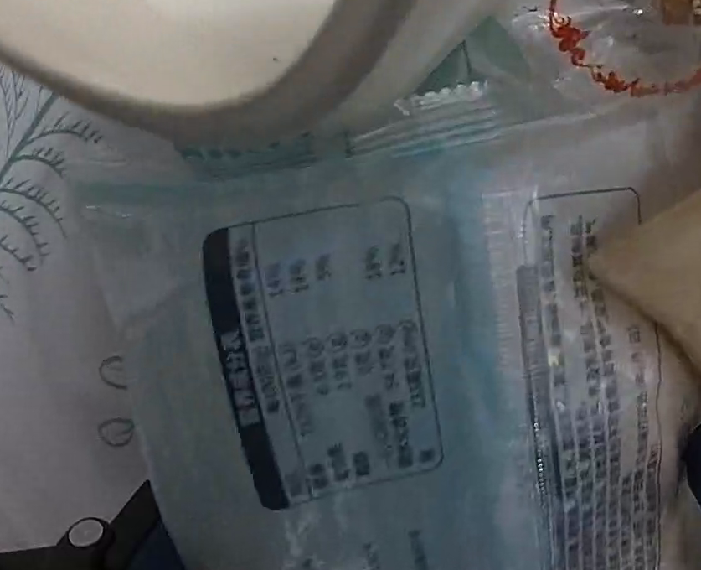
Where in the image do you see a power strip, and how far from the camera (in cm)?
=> No power strip visible
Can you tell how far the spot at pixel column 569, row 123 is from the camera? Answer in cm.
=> Approx. 9.1 cm
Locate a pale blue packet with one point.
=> column 383, row 345
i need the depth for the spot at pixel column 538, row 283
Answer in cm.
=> Approx. 9.1 cm
